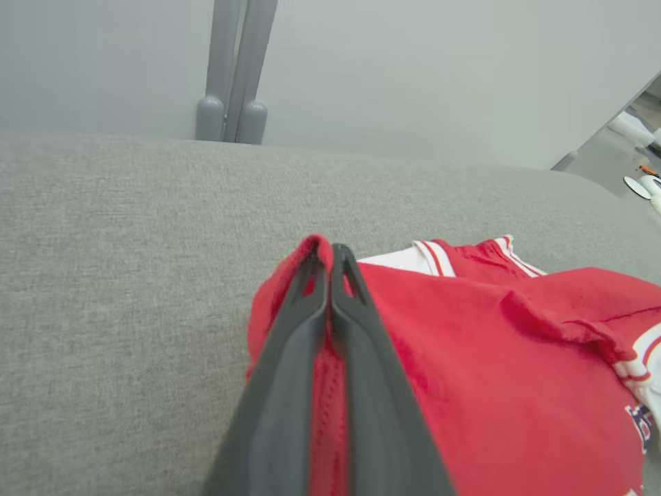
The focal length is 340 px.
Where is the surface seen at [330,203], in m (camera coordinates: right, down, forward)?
(0.000, -0.033, 0.250)

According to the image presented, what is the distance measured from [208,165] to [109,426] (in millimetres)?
168

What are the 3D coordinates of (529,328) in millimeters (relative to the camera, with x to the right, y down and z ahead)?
(122, 49, 211)

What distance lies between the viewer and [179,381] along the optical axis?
14.0 centimetres

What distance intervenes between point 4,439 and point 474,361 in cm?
20.0

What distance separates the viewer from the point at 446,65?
591mm

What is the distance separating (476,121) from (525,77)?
0.121 meters

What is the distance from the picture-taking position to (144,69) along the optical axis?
0.430 meters

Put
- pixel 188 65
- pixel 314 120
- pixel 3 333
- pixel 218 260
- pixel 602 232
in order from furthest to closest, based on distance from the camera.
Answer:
pixel 314 120
pixel 188 65
pixel 602 232
pixel 218 260
pixel 3 333

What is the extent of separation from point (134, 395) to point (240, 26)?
18.62 inches

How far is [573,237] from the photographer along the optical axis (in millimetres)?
358

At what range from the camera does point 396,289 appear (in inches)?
7.55

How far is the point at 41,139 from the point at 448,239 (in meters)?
0.290

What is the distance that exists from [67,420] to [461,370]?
0.167 meters

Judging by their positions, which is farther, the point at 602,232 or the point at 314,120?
the point at 314,120

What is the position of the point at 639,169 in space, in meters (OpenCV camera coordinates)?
(1.790, -0.456, 1.941)

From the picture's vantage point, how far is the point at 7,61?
362 millimetres

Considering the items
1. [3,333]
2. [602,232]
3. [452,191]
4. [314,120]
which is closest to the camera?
[3,333]

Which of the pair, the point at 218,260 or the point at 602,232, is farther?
the point at 602,232

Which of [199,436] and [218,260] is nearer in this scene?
[199,436]

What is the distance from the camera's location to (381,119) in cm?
64.6

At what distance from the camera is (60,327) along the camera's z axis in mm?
136

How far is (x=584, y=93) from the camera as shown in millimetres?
788
